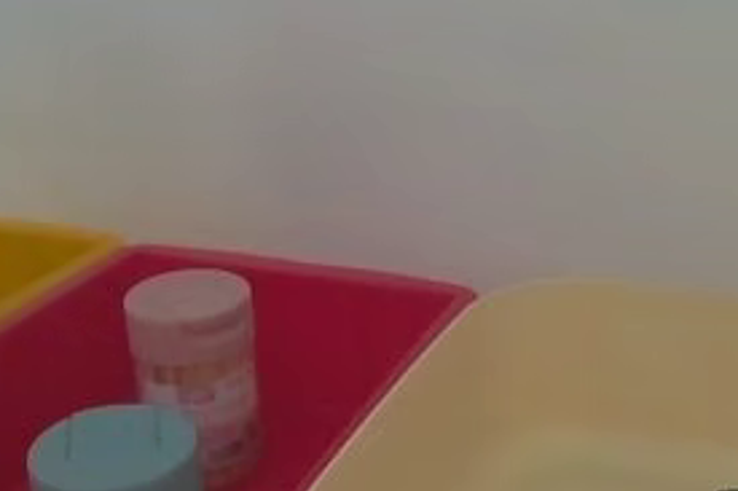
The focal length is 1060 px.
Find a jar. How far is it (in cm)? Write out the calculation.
Location: (191, 320)
Opposite edges: (137, 384), (254, 373)
Span in the image = sqrt((254 - 137)**2 + (384 - 373)**2) = 118 px
Physical span ~ 4.5 cm
Distance from the camera = focal length * physical span / span in the image = 1060 * 4.5 / 118 = 40.4 cm
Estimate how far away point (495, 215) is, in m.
0.511
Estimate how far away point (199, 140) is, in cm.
54.7
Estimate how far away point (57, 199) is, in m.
0.593
